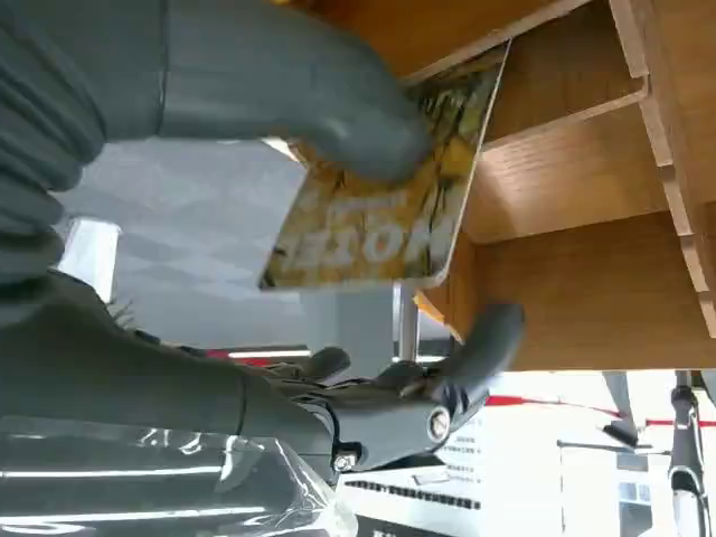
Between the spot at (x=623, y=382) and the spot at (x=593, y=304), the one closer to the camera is the spot at (x=593, y=304).
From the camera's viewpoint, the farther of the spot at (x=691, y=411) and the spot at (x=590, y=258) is the spot at (x=691, y=411).
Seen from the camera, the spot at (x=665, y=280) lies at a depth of 17 centimetres.
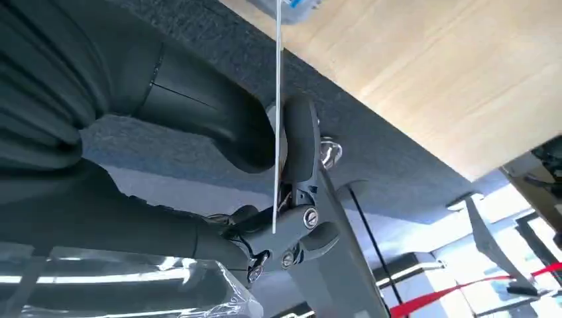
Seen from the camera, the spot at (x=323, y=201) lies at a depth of 117 centimetres.
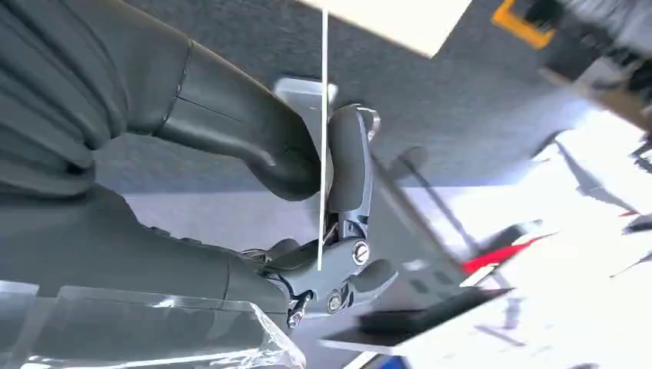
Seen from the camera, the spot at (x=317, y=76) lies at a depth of 138 centimetres.
